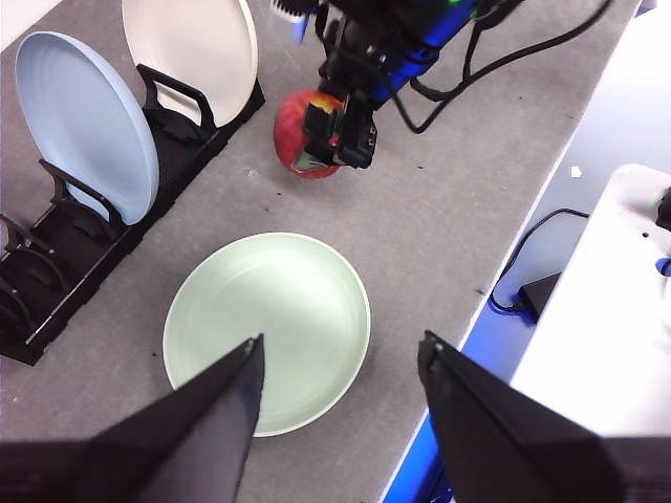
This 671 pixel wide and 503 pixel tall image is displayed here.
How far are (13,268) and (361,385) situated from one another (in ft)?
1.307

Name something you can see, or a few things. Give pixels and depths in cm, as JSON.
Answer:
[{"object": "white plate", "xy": [193, 46], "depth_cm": 55.5}]

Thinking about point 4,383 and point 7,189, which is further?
point 7,189

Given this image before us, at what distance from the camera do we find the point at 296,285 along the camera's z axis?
490 mm

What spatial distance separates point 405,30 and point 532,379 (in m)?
0.310

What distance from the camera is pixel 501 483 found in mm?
83

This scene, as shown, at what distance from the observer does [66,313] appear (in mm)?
501

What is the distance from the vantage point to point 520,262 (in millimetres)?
1187

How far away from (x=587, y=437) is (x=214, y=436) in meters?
0.066

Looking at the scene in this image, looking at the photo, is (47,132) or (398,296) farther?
(47,132)

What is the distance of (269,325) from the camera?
47.6cm

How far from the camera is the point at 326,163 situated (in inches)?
17.80

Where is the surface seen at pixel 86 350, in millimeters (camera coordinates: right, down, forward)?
(-263, 101, 491)

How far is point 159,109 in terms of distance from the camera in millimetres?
582

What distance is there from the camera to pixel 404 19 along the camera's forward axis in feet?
1.062

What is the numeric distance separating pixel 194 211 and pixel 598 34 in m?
0.544

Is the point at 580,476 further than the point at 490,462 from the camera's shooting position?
No

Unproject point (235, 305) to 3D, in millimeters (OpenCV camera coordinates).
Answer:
(-111, 55, 489)
